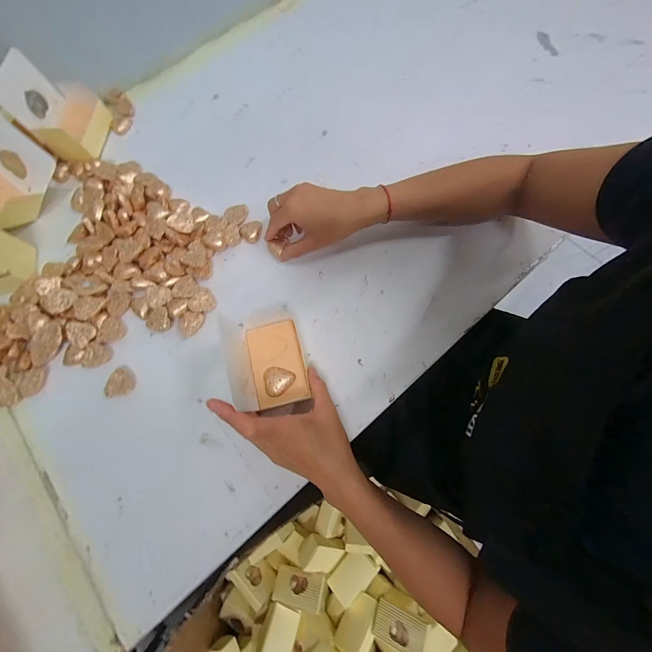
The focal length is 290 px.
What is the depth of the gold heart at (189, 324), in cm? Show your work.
Endpoints: (177, 322), (204, 322)
Real size ≈ 3.4 cm
Size in the image = 204 - 177 = 27 px
Depth = focal length × real size / size in the image = 290 × 3.4 / 27 = 36.5 cm
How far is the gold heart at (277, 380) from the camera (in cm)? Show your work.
Endpoints: (263, 379), (296, 379)
Real size ≈ 3.6 cm
Size in the image = 296 - 263 = 33 px
Depth = focal length × real size / size in the image = 290 × 3.6 / 33 = 31.6 cm
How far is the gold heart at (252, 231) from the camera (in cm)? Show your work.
Endpoints: (239, 231), (262, 231)
Real size ≈ 3.2 cm
Size in the image = 262 - 239 = 23 px
Depth = focal length × real size / size in the image = 290 × 3.2 / 23 = 40.3 cm
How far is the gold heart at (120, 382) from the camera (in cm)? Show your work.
Endpoints: (105, 384), (136, 384)
Real size ≈ 3.8 cm
Size in the image = 136 - 105 = 31 px
Depth = focal length × real size / size in the image = 290 × 3.8 / 31 = 35.5 cm
